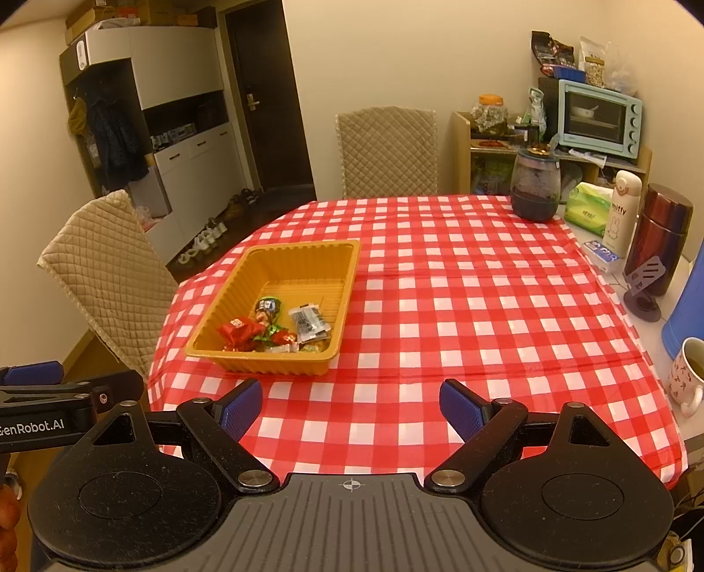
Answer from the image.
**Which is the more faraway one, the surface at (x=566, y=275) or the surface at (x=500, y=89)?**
The surface at (x=500, y=89).

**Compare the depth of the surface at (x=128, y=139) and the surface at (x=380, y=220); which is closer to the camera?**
The surface at (x=380, y=220).

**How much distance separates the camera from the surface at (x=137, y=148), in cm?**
179.2 cm.

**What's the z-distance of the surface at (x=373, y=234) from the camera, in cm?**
71.2 cm.

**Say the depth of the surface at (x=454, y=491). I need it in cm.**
5.4 cm.

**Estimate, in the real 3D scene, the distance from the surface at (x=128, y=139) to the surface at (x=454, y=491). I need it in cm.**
257.1 cm.

